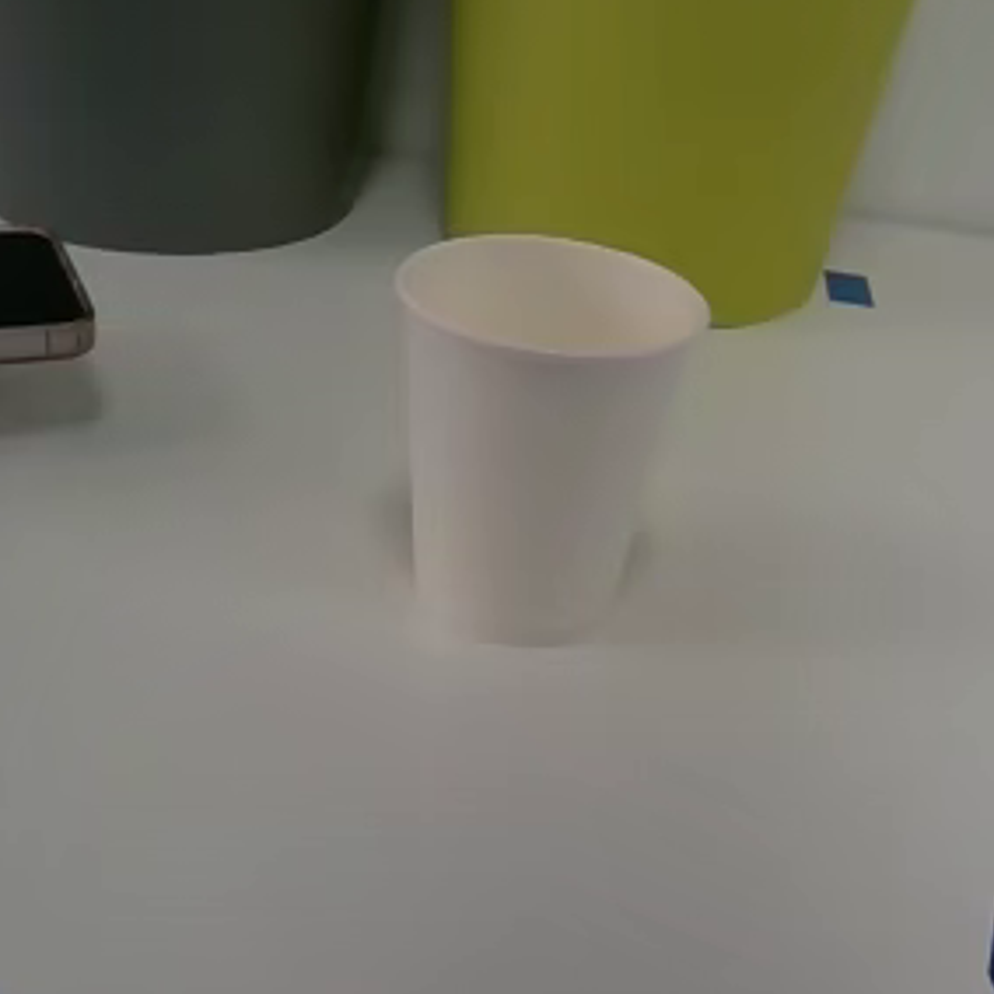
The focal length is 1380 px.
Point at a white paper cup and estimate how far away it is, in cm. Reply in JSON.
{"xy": [537, 404], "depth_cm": 29.0}
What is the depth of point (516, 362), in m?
0.28
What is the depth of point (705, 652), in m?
0.34
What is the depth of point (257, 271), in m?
0.53
